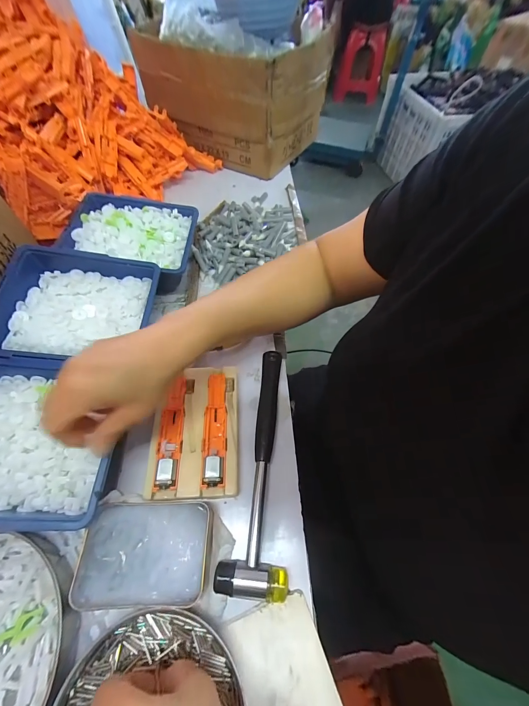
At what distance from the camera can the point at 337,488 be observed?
0.424 metres

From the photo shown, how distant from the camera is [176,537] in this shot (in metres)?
0.246

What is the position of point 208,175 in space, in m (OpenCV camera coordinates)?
(-0.125, -0.393, 0.627)

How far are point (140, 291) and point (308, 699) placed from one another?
0.412m

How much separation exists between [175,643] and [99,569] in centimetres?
8.8

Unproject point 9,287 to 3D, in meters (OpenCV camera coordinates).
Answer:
(-0.299, -0.076, 0.330)

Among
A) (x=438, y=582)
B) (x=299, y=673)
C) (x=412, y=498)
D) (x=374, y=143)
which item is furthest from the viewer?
(x=374, y=143)

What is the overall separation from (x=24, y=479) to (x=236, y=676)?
23.8cm

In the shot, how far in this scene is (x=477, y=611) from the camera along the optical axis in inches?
12.00

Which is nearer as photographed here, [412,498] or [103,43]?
[412,498]

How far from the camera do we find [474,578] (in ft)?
1.061

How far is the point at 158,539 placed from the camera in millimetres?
248

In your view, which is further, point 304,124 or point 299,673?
point 304,124

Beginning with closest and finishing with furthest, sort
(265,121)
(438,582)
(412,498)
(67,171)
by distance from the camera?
(438,582) → (412,498) → (67,171) → (265,121)

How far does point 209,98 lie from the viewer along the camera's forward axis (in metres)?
0.523

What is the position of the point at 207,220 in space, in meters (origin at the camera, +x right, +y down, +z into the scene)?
(-0.100, -0.235, 0.501)

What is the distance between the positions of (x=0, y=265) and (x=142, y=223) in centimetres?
18.2

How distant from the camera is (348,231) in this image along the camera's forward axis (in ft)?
1.018

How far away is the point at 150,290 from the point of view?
36.9cm

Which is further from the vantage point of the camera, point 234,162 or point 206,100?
point 234,162

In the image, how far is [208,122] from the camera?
1.860ft

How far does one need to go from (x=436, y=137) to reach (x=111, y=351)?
2.270m

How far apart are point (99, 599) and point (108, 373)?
18.4 cm
